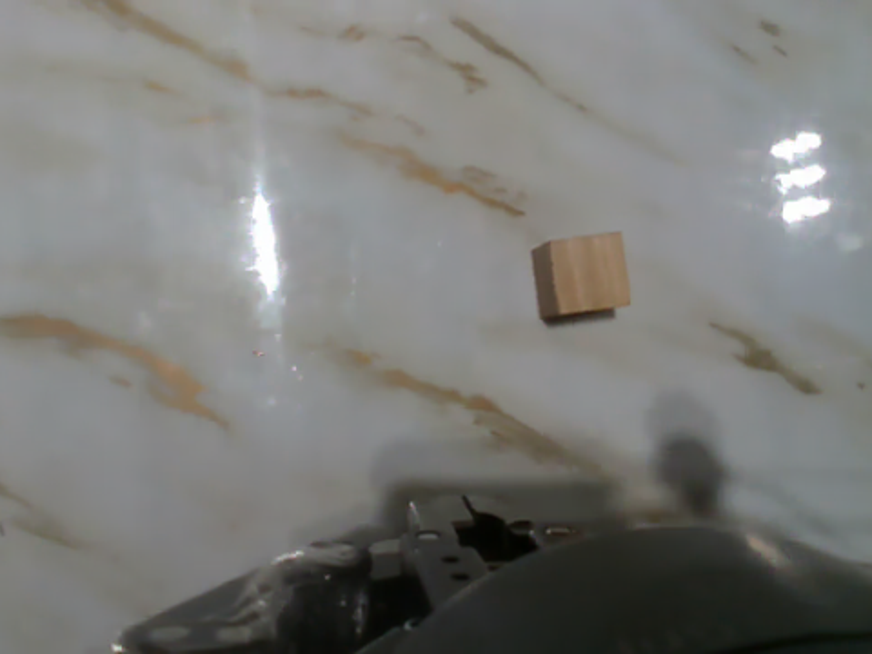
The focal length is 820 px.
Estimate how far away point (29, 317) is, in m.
0.358
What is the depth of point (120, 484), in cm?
35.5
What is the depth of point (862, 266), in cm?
36.4
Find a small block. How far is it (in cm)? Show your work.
Position in the image: (578, 264)
Edge pixels: (536, 282), (626, 268)
Span in the image = sqrt((626 - 536)**2 + (282 - 268)**2) = 91 px
True span ~ 3.6 cm
Depth = focal length * true span / span in the image = 820 * 3.6 / 91 = 32.4 cm
